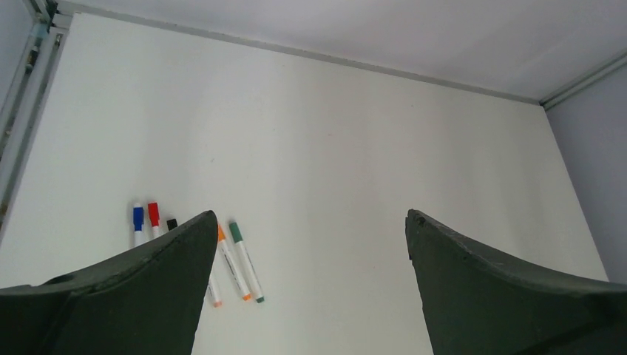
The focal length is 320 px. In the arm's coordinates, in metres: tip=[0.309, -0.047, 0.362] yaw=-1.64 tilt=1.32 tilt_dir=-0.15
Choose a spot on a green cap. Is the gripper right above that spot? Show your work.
Green cap: at (234, 227)
Going straight down, the gripper lands at: (238, 286)
Error right in the image ≈ -0.013 m
Error up in the image ≈ 0.085 m
Image right, in the arm's axes = (cos(yaw), sin(yaw)) = (cos(-1.64), sin(-1.64)) = (-0.069, -0.998)
Image up, in the arm's axes = (-sin(yaw), cos(yaw)) = (0.998, -0.069)
Move = error right × image right + error up × image up = -0.013 × (-0.069, -0.998) + 0.085 × (0.998, -0.069) = (0.086, 0.007) m
New position = tip + move = (0.309, -0.047) + (0.086, 0.007) = (0.395, -0.040) m
Length of the move = √(0.086² + 0.007²) = 0.086 m
Lined up (within 0.02 m)? 0.086 ≥ 0.02, so no
